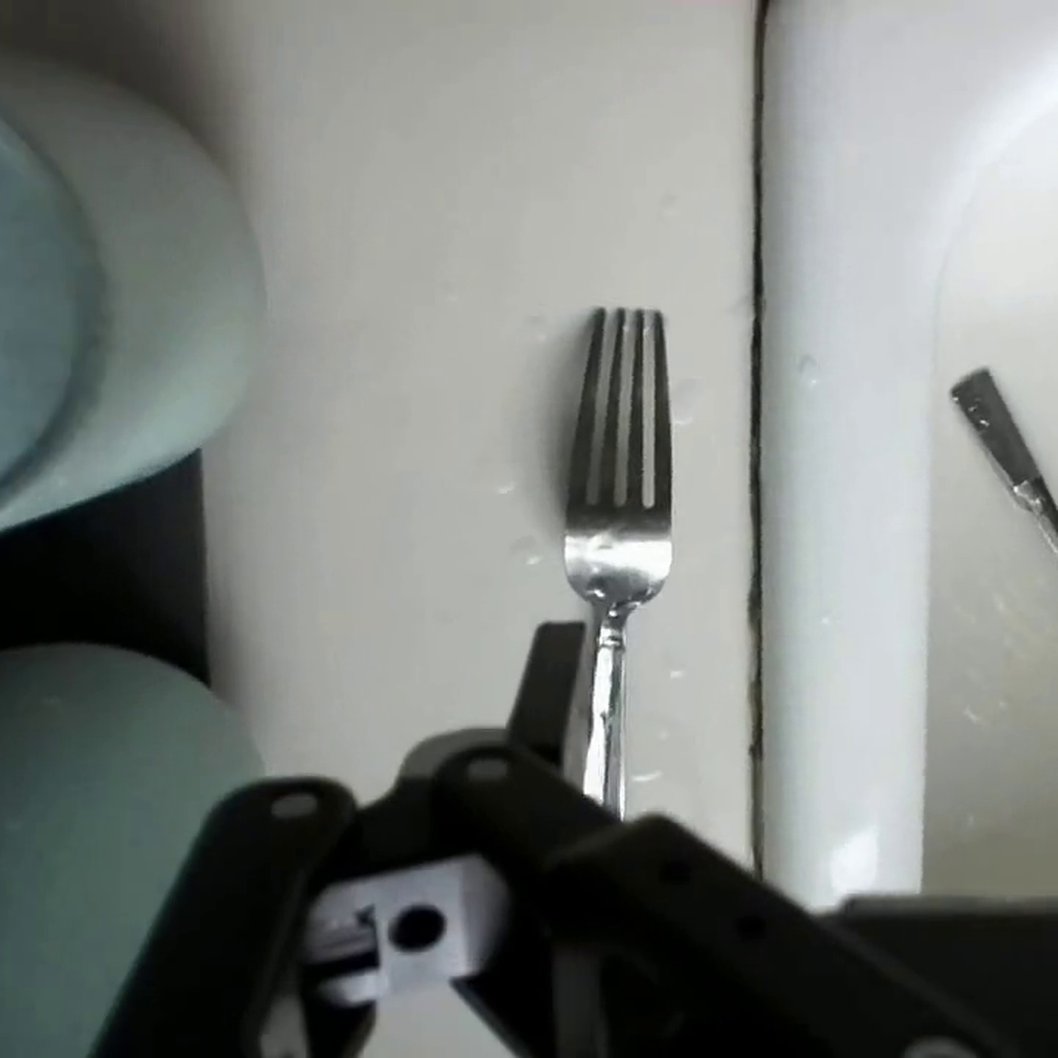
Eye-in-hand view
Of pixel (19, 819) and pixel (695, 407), pixel (695, 407) is lower.
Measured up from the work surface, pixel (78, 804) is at 8.9 centimetres.
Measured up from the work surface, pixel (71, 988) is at 12.7 centimetres.
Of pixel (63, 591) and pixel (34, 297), pixel (63, 591) is lower.
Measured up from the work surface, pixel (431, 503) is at 0.0 centimetres.
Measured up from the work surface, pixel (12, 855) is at 10.7 centimetres.
